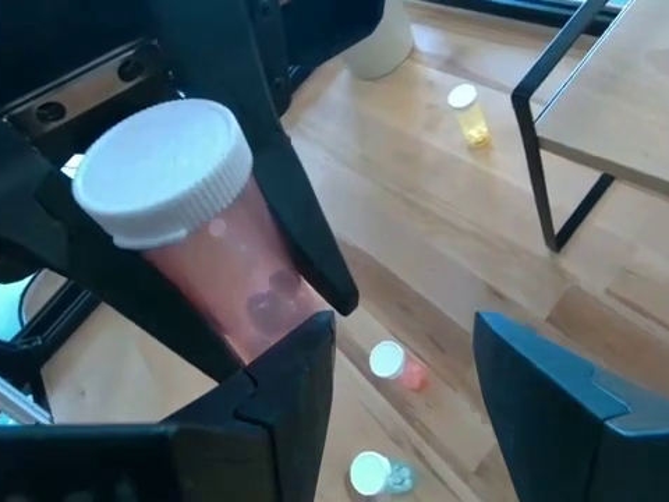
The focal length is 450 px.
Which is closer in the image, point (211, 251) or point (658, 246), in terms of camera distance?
point (211, 251)

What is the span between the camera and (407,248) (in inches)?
17.22

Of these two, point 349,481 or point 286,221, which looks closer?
point 286,221

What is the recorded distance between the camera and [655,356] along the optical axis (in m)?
0.30

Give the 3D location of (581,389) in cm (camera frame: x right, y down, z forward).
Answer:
(3.7, 2.1, 6.4)

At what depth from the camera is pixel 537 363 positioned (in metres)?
0.07

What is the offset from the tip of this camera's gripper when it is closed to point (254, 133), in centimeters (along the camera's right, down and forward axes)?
(-3.8, -4.7, 0.2)

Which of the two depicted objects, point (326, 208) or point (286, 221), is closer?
point (286, 221)

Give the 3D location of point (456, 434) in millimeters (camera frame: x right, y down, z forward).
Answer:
(93, 139, 336)

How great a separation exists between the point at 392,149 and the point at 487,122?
107 millimetres

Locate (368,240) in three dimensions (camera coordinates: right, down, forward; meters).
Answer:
(0.036, -0.011, 0.466)

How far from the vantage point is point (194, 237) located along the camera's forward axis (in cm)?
9.0

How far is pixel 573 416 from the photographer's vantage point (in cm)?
6.3

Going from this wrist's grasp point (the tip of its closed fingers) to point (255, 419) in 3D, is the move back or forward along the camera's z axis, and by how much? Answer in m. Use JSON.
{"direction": "back", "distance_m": 0.049}

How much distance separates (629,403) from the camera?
0.198 feet

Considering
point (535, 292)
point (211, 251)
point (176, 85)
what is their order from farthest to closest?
point (535, 292) > point (176, 85) > point (211, 251)

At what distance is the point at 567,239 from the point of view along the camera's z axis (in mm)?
362

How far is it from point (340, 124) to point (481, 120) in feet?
0.64

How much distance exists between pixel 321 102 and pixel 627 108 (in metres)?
0.44

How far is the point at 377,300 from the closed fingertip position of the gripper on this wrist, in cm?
32.1

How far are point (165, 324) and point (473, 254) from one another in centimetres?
33.5

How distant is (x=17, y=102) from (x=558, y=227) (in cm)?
37.4

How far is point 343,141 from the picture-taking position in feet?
1.82

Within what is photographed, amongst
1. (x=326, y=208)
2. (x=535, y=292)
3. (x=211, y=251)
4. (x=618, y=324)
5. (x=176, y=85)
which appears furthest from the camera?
(x=326, y=208)

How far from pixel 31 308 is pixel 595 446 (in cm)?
81.5

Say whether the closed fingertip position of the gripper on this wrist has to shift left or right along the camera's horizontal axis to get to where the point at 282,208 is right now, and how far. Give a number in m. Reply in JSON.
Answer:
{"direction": "left", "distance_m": 0.031}

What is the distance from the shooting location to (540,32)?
480mm
